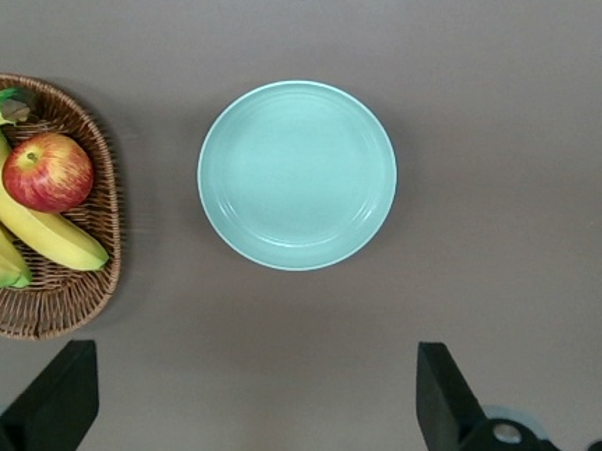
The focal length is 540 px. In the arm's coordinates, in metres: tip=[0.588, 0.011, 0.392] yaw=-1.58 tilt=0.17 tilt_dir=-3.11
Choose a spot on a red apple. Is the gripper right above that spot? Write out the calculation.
Red apple: at (48, 171)
Spot straight below the gripper: (279, 109)
Error right in the picture ≈ -0.208 m
Error up in the picture ≈ -0.038 m
Picture right, in the arm's axes = (cos(yaw), sin(yaw)) = (cos(-1.58), sin(-1.58)) = (-0.009, -1.000)
Picture up, in the arm's axes = (-sin(yaw), cos(yaw)) = (1.000, -0.009)
Move = error right · picture right + error up · picture up = -0.208 · (-0.009, -1.000) + (-0.038) · (1.000, -0.009) = (-0.036, 0.208) m
Target = tip + move = (0.588, 0.011) + (-0.036, 0.208) = (0.552, 0.219) m
Distance to move = √((-0.036)² + 0.208²) = 0.211 m
Lined up (within 0.02 m)? 0.211 ≥ 0.02, so no
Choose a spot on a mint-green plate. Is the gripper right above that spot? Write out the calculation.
Mint-green plate: at (298, 173)
Spot straight below the gripper: (279, 109)
Error right in the picture ≈ 0.017 m
Error up in the picture ≈ -0.068 m
Picture right, in the arm's axes = (cos(yaw), sin(yaw)) = (cos(-1.58), sin(-1.58)) = (-0.009, -1.000)
Picture up, in the arm's axes = (-sin(yaw), cos(yaw)) = (1.000, -0.009)
Move = error right · picture right + error up · picture up = 0.017 · (-0.009, -1.000) + (-0.068) · (1.000, -0.009) = (-0.068, -0.016) m
Target = tip + move = (0.588, 0.011) + (-0.068, -0.016) = (0.520, -0.005) m
Distance to move = √((-0.068)² + (-0.016)²) = 0.070 m
Lined up (within 0.02 m)? 0.070 ≥ 0.02, so no
